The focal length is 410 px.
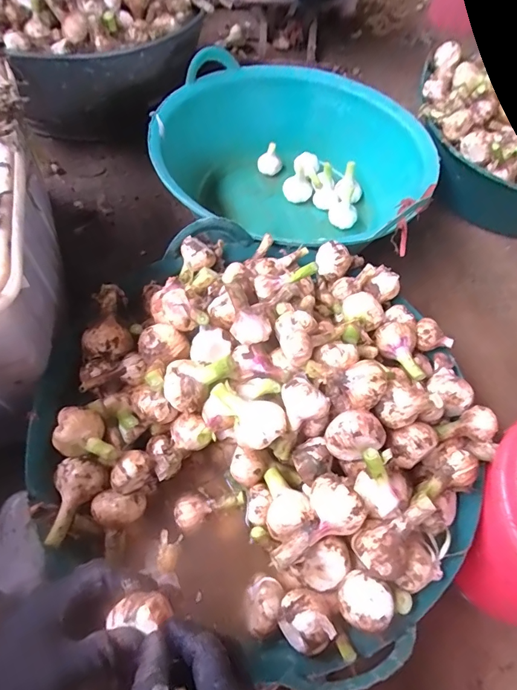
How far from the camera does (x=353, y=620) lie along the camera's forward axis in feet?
1.262

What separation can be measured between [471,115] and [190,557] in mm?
890

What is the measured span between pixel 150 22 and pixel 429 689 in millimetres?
1306

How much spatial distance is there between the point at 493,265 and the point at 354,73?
2.557 ft

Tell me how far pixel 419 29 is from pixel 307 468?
5.260 ft

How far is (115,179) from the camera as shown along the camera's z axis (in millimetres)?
1012

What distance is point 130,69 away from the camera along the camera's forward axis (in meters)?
0.929

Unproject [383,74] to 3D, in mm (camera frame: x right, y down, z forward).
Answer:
(384, -833, 1278)

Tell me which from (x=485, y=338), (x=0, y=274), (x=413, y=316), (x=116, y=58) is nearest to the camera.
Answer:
(x=0, y=274)

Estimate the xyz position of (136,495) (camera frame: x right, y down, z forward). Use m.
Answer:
(-0.133, 0.164, 0.453)

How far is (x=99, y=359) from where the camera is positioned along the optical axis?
52.8 cm

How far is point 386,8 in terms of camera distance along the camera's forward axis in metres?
1.468

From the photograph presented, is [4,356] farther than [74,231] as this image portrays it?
No

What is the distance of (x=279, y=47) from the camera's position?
1283 mm

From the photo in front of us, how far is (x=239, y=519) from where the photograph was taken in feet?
1.578

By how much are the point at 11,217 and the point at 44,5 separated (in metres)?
0.817

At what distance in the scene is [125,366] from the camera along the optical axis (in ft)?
1.687

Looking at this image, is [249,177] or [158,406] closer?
[158,406]

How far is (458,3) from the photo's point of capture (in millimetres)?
1413

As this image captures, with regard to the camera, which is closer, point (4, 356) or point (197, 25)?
point (4, 356)

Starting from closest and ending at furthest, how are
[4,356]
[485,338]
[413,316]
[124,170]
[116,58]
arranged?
1. [4,356]
2. [413,316]
3. [485,338]
4. [116,58]
5. [124,170]

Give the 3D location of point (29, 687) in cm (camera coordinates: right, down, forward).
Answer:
(-13.3, 19.9, 24.1)

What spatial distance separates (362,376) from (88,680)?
1.423 ft
